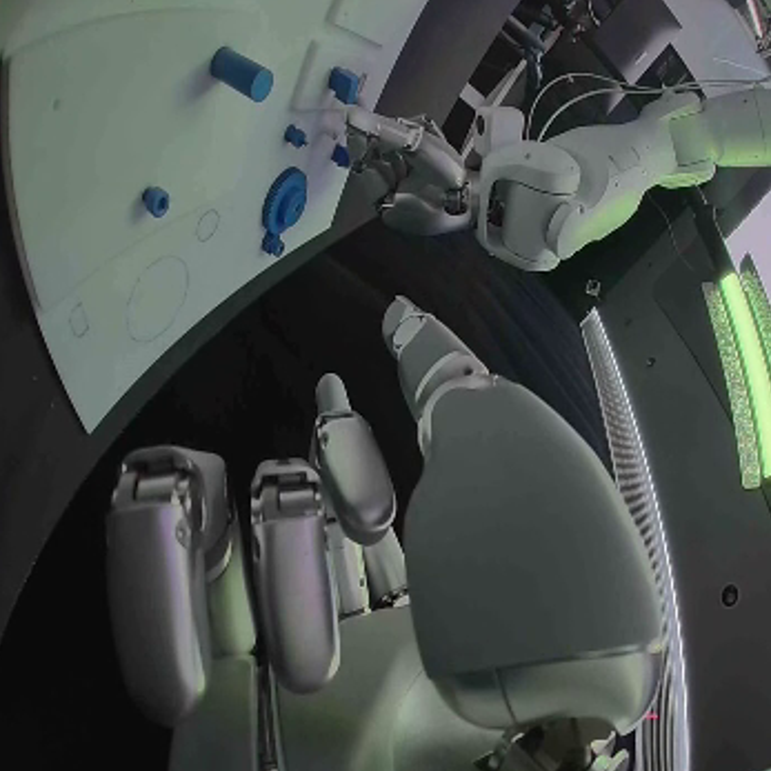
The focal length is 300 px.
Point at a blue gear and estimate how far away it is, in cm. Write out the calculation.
Location: (285, 198)
Endpoints: (268, 251), (296, 169)
Apparent span = √((296 − 268)² + (251 − 169)²) = 87 px
Actual span ≈ 7.5 cm
Depth = focal length × actual span ÷ apparent span = 300 × 7.5 ÷ 87 = 25.9 cm
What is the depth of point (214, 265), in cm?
21.8
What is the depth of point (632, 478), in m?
1.355
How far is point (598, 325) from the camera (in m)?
2.264
